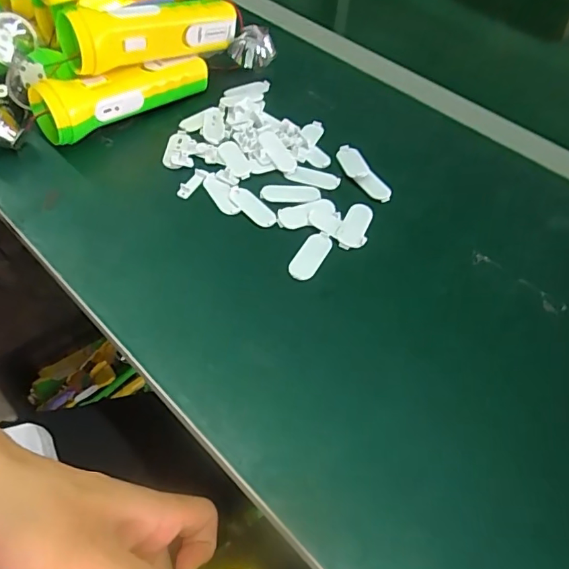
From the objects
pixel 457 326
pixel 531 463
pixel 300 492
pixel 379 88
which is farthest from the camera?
pixel 379 88

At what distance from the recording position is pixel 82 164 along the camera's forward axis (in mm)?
418

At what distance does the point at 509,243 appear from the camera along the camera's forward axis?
0.391 meters

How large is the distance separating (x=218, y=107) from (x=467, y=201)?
25.3cm

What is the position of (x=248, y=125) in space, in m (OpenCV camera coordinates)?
(-0.034, -0.150, 0.453)

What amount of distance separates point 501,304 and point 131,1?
43.0 centimetres

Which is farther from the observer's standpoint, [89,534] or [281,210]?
[281,210]

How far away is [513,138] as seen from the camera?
1.678 feet

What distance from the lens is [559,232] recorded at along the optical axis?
401mm

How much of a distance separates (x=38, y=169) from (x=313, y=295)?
0.871 ft

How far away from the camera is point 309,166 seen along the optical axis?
43.4cm

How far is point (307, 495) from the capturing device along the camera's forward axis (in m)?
0.262

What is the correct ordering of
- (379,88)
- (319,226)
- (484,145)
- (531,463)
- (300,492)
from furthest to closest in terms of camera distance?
1. (379,88)
2. (484,145)
3. (319,226)
4. (531,463)
5. (300,492)

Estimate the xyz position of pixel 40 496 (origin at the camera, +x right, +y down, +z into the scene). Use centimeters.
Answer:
(-10.9, 9.5, 21.0)

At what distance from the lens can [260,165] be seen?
1.396ft

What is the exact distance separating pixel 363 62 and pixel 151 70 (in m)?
0.261

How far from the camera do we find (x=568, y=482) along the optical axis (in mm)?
285

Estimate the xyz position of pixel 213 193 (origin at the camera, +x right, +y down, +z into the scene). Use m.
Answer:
(-0.060, -0.077, 0.403)

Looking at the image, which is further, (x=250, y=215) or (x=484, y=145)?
(x=484, y=145)

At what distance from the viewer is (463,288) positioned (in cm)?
36.3

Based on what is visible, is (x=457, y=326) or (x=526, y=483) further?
(x=457, y=326)

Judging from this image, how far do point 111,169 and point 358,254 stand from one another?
22.8 centimetres

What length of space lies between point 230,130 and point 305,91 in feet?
0.381
